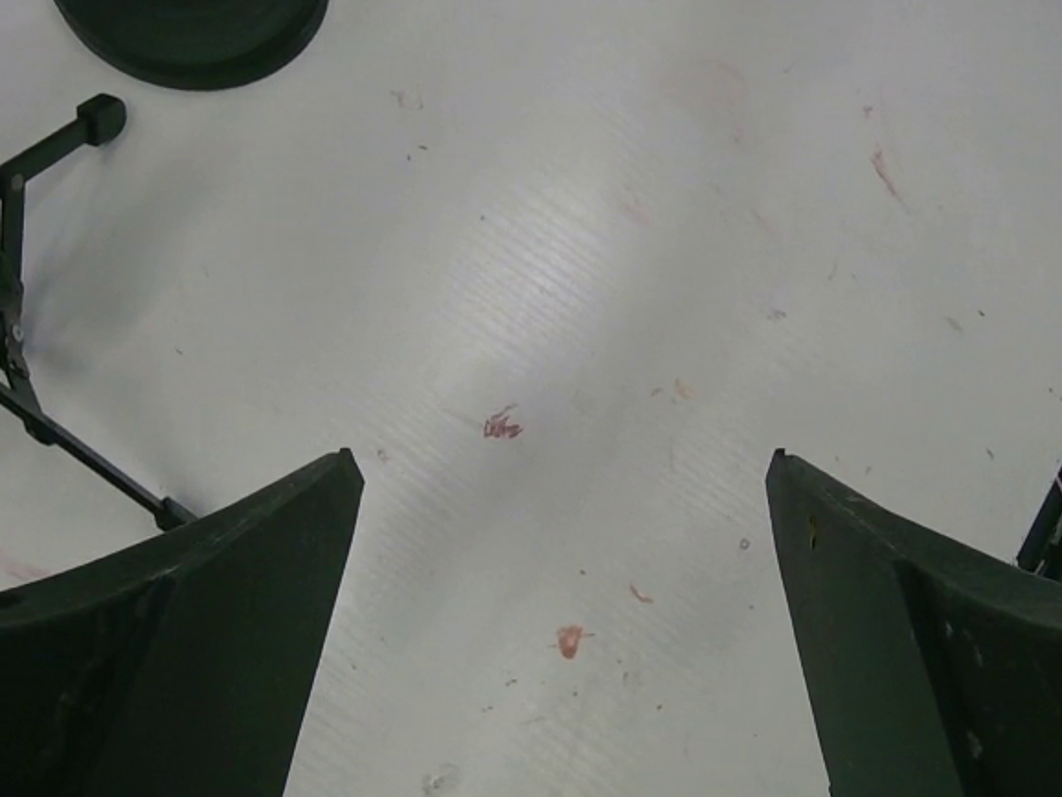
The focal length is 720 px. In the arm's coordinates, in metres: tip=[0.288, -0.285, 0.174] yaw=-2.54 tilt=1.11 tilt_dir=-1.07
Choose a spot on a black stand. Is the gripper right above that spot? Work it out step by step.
Black stand: pixel (190, 11)
Spot straight below the gripper: (503, 512)
Error right in the image ≈ -0.136 m
Error up in the image ≈ 0.201 m
Image right, in the arm's axes = (cos(yaw), sin(yaw)) = (cos(-2.54), sin(-2.54)) = (-0.824, -0.566)
Image up, in the arm's axes = (-sin(yaw), cos(yaw)) = (0.566, -0.824)
Move = error right × image right + error up × image up = -0.136 × (-0.824, -0.566) + 0.201 × (0.566, -0.824) = (0.226, -0.089) m
Target = tip + move = (0.288, -0.285) + (0.226, -0.089) = (0.514, -0.374) m
Distance to move = √(0.226² + (-0.089)²) = 0.243 m
Lined up (within 0.02 m)? 0.243 ≥ 0.02, so no
